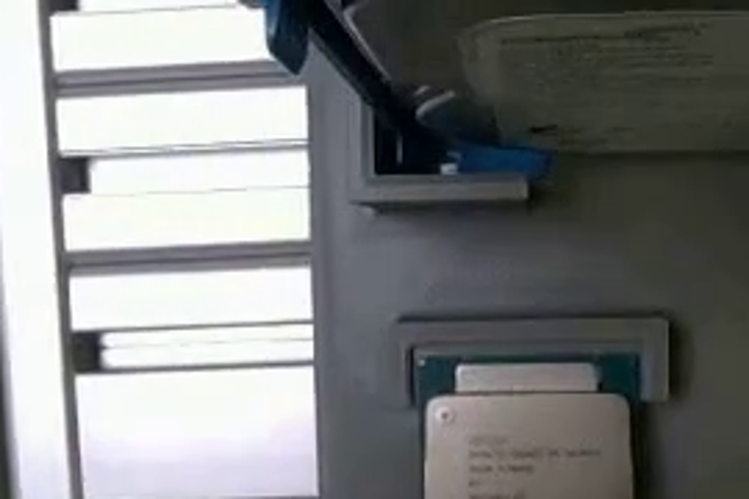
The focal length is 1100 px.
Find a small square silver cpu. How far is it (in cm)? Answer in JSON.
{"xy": [525, 469], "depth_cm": 22.1}
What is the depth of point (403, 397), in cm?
22.4
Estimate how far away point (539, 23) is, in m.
0.113
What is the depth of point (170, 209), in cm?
24.2
